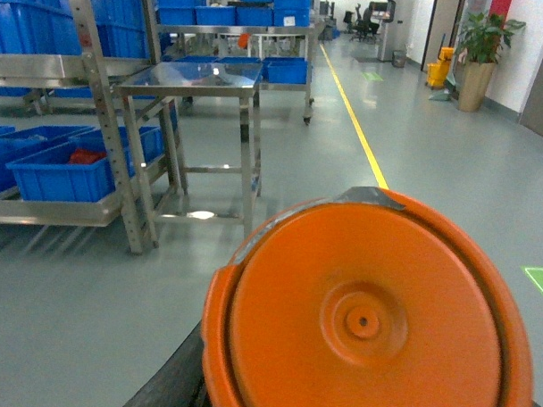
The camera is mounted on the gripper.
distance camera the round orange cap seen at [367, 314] 0.07 meters
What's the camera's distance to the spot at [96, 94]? 1.34 meters
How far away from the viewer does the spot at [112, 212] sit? 1.53 meters
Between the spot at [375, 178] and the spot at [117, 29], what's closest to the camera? The spot at [117, 29]
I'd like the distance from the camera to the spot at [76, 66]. 1.25 meters
